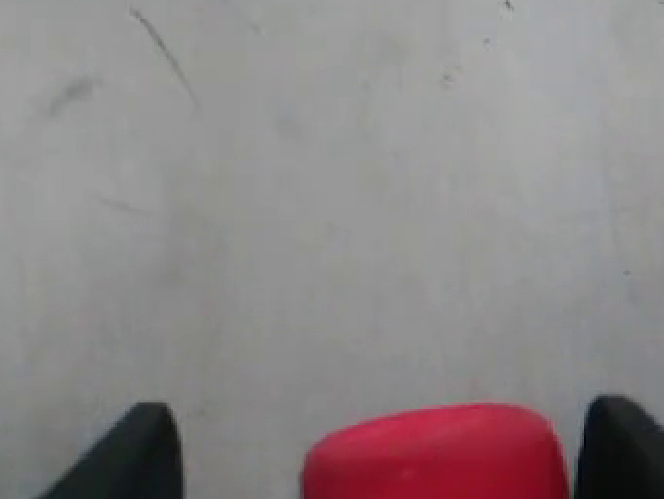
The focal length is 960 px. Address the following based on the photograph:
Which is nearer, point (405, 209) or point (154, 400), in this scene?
point (154, 400)

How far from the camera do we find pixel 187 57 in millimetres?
172

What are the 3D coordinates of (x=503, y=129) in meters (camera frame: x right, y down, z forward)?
(0.036, -0.025, 0.201)

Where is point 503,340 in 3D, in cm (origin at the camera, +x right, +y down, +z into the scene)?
(3.4, 1.8, 19.1)

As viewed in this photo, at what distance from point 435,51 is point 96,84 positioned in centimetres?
7.0

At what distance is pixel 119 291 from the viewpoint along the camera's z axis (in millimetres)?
160

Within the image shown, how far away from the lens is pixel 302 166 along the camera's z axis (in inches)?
7.03

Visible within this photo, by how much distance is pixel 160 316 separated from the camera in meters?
0.162

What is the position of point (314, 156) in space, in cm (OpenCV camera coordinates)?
(-0.3, -1.7, 18.0)

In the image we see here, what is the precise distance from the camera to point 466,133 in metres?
0.196

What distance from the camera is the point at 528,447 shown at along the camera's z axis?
0.332 ft

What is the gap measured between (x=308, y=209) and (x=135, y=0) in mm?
48

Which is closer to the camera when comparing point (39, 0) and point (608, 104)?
point (39, 0)

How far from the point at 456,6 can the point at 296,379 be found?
86mm

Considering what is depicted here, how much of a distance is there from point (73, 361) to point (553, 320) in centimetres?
9.7

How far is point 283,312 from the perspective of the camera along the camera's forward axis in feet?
0.564

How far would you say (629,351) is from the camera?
8.09 inches

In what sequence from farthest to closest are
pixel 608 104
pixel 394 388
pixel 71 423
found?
pixel 608 104 > pixel 394 388 > pixel 71 423

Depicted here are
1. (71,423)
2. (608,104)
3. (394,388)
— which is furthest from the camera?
(608,104)

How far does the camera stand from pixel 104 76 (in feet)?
0.542

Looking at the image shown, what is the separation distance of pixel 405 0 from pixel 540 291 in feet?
0.217

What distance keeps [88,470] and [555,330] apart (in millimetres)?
121
